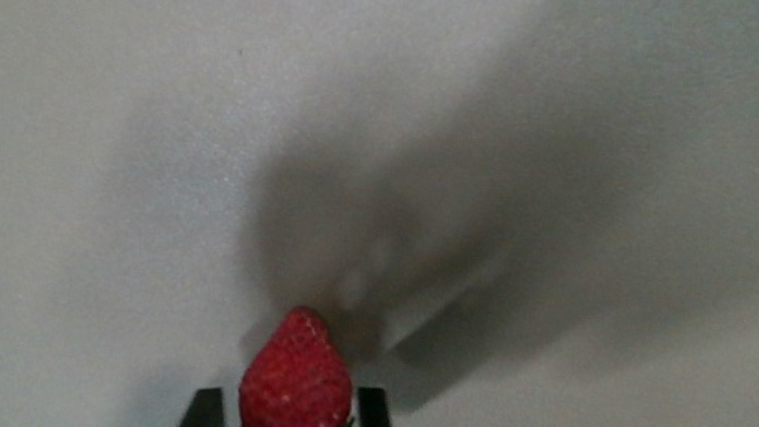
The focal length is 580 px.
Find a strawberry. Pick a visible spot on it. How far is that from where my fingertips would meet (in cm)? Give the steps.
Where the fingertips would meet: at (290, 418), depth ~ 16.4 cm
Strawberry: at (296, 385), depth ~ 13.2 cm
Forward = object depth - fingertip depth = 13.2 - 16.4 = -3.2 cm
Right of the fingertips ~ 0.4 cm
Down from the fingertips ~ -1.9 cm
Straight-line distance = sqrt(forward**2 + right**2 + down**2) = sqrt((-3.2)**2 + 0.4**2 + (-1.9)**2) = 3.7 cm
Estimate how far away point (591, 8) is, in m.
0.114
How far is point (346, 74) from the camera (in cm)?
12.8
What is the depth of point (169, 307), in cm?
16.0
